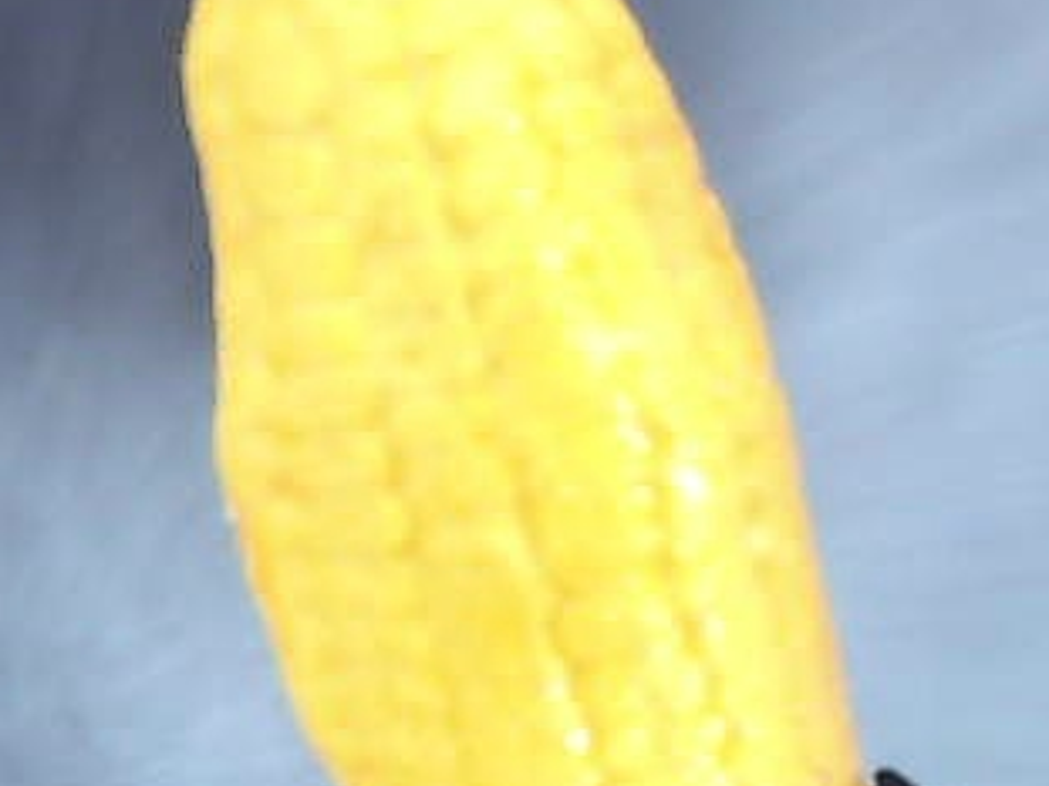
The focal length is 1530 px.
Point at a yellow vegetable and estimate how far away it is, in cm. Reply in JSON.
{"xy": [507, 460], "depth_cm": 10.8}
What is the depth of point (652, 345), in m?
0.108
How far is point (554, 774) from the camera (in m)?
0.112
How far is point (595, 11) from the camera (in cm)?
11.2
